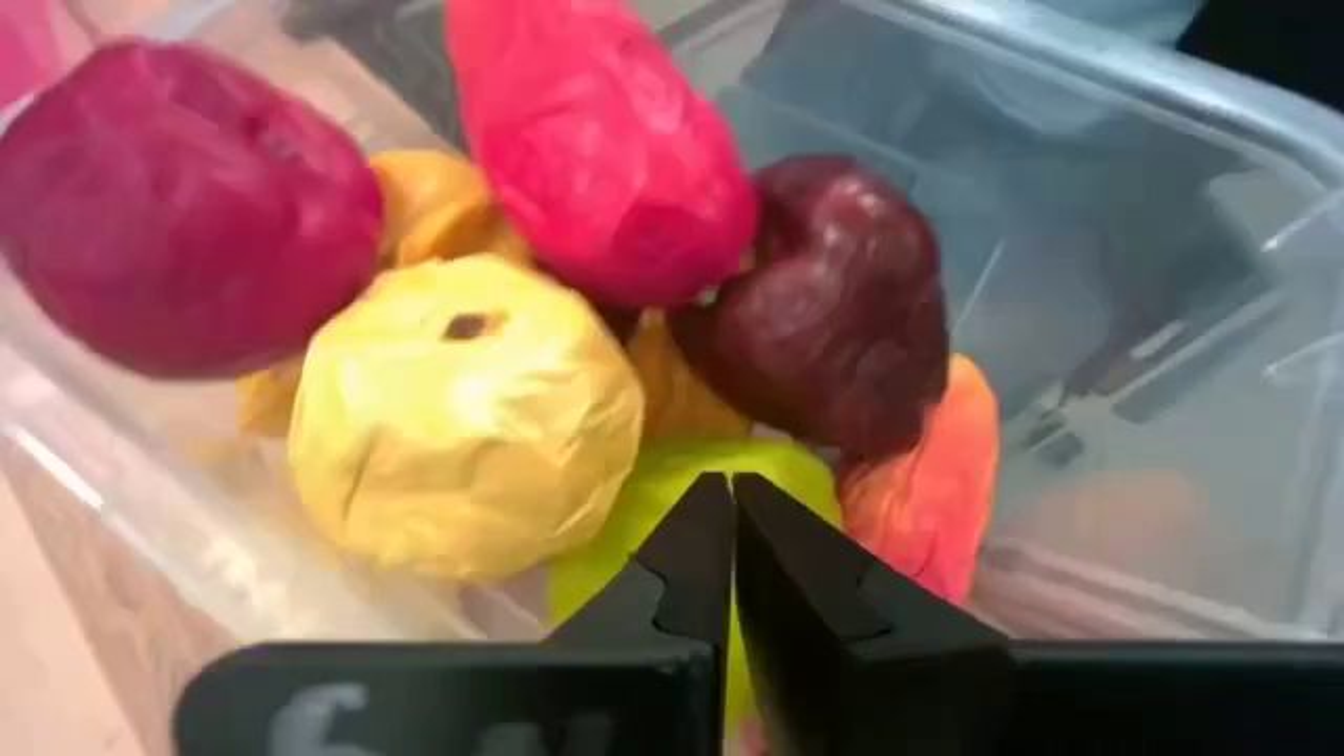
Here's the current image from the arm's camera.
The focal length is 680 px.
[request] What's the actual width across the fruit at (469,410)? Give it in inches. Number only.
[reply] 2.3
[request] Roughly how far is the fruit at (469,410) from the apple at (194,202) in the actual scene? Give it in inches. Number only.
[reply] 2.3
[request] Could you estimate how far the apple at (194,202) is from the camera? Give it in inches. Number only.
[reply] 4.5
